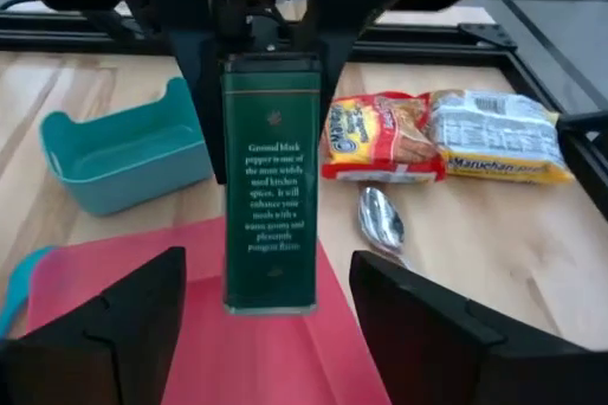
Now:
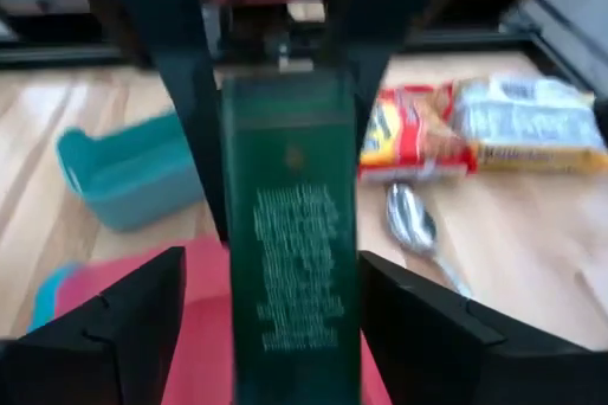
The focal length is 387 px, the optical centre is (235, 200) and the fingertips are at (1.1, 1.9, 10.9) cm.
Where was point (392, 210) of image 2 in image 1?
[363, 210]
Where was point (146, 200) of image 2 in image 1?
[126, 187]
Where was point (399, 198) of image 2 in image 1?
[371, 199]
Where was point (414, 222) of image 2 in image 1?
[384, 222]
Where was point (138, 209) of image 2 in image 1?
[118, 195]
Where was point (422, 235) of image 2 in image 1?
[390, 234]
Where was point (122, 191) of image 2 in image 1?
[103, 177]
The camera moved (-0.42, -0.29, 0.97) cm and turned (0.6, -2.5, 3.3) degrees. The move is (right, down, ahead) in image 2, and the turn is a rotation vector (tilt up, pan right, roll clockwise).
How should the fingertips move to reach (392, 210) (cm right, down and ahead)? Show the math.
Same point in image 1: (363, 210)
Lens distortion: small
Corrected for the turn = (363, 210) rotated by (-0.6, 2.5, -3.3) degrees = (383, 206)
Shift in x = 383 - 392 = -9 px, too small to triangulate
Estimated depth ≈ 32.5 cm
Right of the camera = (x - centre x) × depth / focal length = (392 - 235) × 32.5 / 387 = 13.2 cm
Down from the camera = (y - centre y) × depth / focal length = (210 - 200) × 32.5 / 387 = 0.8 cm
From the fingertips = (right, down, depth) - fingertips = (13.2, 0.8, 32.5) - (1.1, 1.9, 10.9) = (12.1, -1.1, 21.6) cm
Is that point where the fingertips would close? no
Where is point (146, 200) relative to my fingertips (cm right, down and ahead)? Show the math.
Same point in image 1: (126, 187)
Lens distortion: small
Corrected for the turn = (126, 187) rotated by (-0.6, 2.5, -3.3) degrees = (144, 197)
Shift in y = 197 - 200 = -3 px, too small to triangulate
Estimated depth ≈ 32.1 cm
Right of the camera = (x - centre x) × depth / focal length = (146 - 235) × 32.1 / 387 = -7.4 cm
Down from the camera = (y - centre y) × depth / focal length = (200 - 200) × 32.1 / 387 = 0.0 cm
From the fingertips = (right, down, depth) - fingertips = (-7.4, 0.0, 32.1) - (1.1, 1.9, 10.9) = (-8.5, -1.9, 21.2) cm
Is that point where the fingertips would close? no
